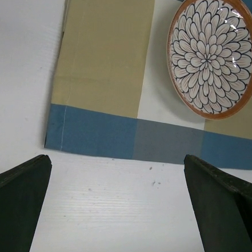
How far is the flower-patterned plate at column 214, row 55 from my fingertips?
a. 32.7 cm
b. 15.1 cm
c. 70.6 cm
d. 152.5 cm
a
